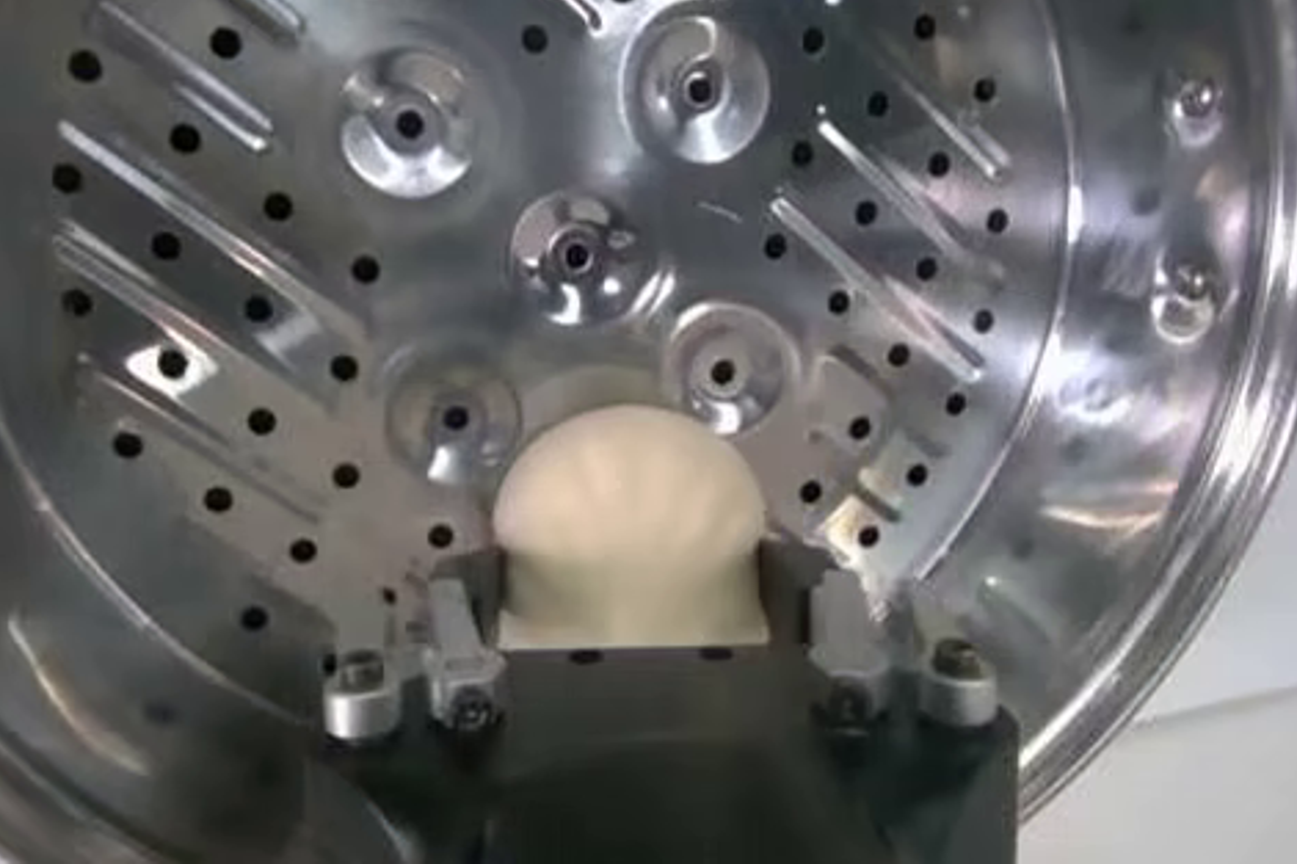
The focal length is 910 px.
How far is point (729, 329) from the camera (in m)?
0.24
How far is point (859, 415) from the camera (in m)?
0.26
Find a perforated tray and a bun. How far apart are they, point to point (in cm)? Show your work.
Perforated tray: at (274, 263), depth ≈ 21.5 cm
Bun: at (619, 498), depth ≈ 23.0 cm
Offset in the image plane ≈ 10.0 cm
Depth offset = 23.0 − 21.5 = 1.5 cm
Total distance = √(offset in the image plane² + depth offset²) = √(10.0² + 1.5²) = 10.1 cm
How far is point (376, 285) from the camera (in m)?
0.22
